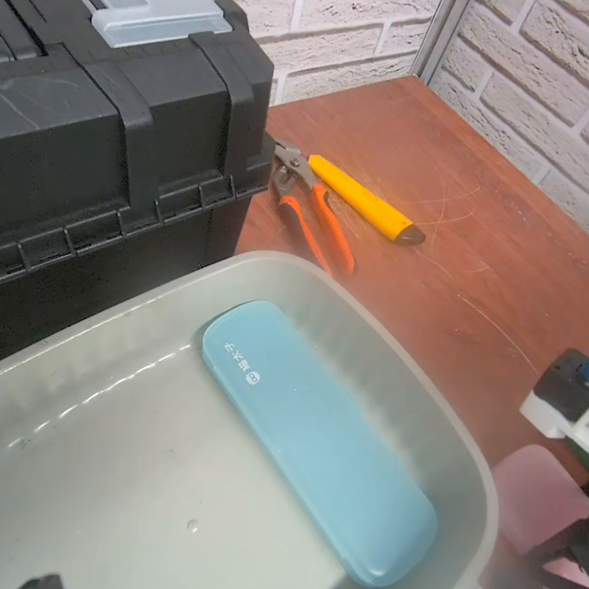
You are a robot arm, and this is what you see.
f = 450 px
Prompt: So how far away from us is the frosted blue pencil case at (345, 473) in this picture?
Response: About 0.325 m.

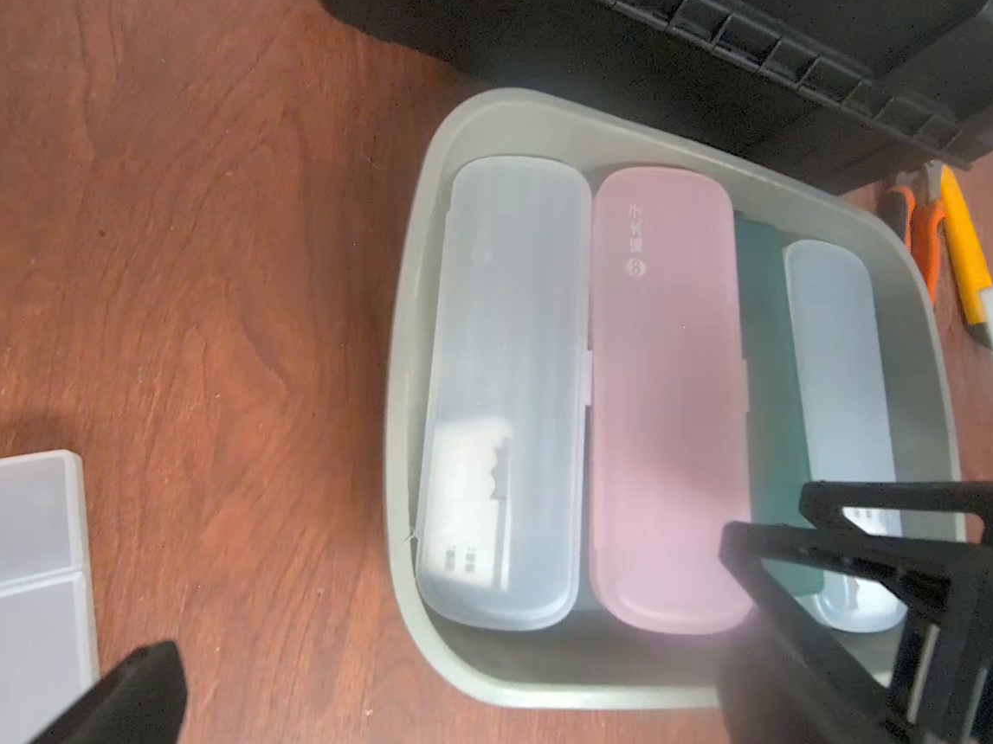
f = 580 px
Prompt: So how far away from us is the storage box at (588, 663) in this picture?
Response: About 0.251 m.

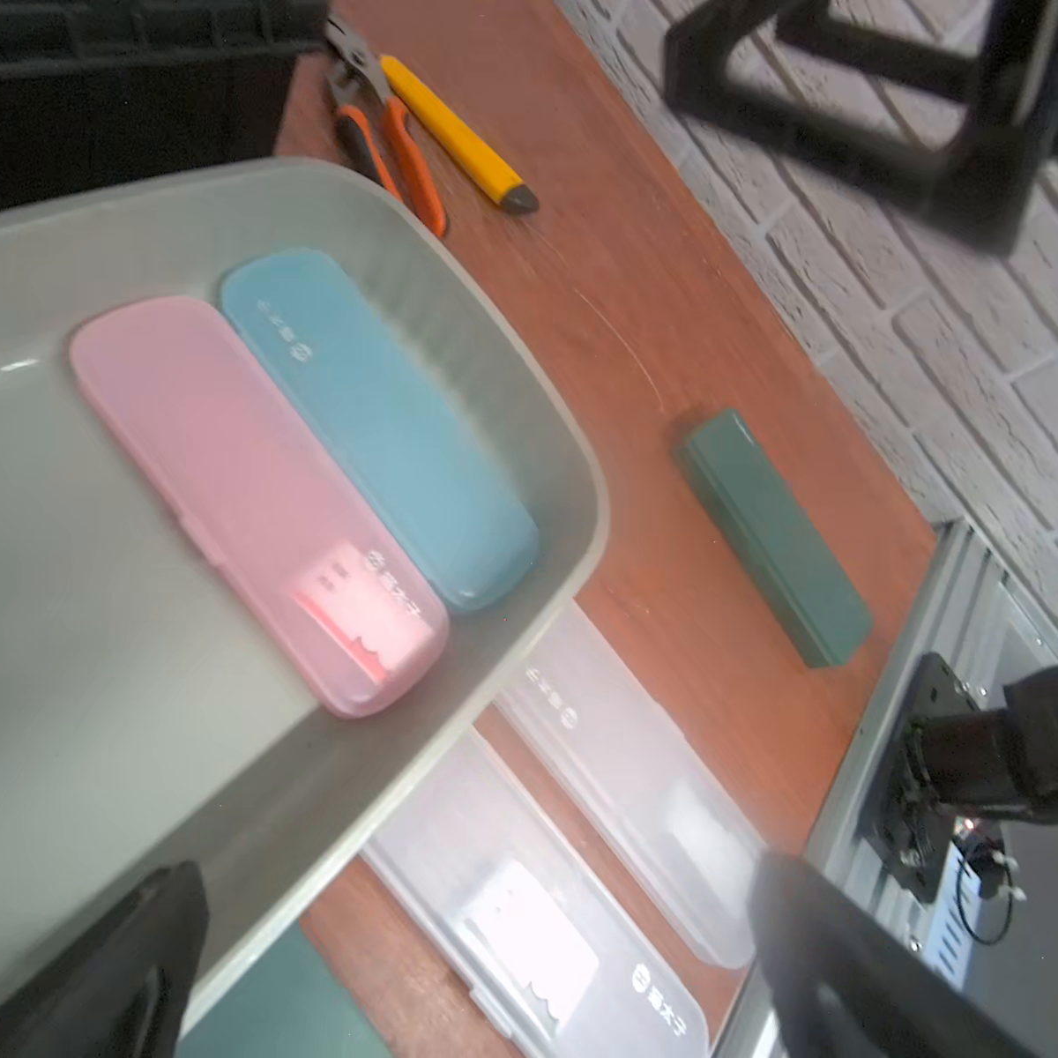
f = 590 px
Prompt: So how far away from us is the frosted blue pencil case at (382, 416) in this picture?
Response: About 0.330 m.

